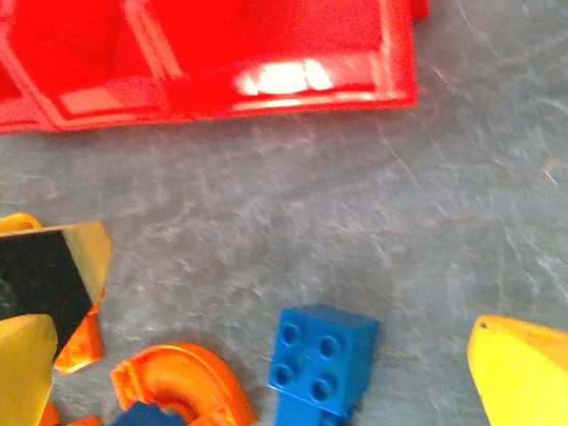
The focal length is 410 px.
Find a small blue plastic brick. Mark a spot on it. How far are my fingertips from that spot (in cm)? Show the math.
Where the fingertips would meet: at (263, 335), depth ≈ 9.3 cm
Small blue plastic brick: at (144, 420), depth ≈ 20.3 cm
Ahead = object depth - fingertip depth = 20.3 - 9.3 = 11.0 cm
Right of the fingertips ≈ -5.9 cm
Down from the fingertips ≈ 8.4 cm
Total distance = √(ahead² + right² + down²) = √(11.0² + (-5.9)² + 8.4²) = 15.0 cm
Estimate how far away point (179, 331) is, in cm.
24.1
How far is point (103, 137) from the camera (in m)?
0.310
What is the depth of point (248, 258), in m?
0.227
